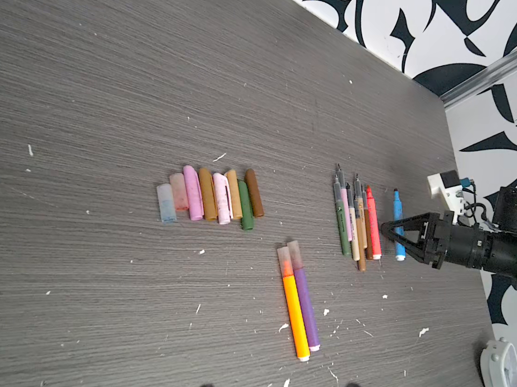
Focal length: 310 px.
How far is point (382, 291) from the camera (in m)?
0.52
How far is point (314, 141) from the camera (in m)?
0.51
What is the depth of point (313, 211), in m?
0.47
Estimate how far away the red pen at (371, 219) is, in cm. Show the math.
Real span ~ 12.2 cm
Endpoints: (368, 186), (376, 259)
Apparent span = sqrt((376 - 368)**2 + (259 - 186)**2) = 73 px
Depth = focal length * real span / apparent span = 310 * 12.2 / 73 = 51.8 cm
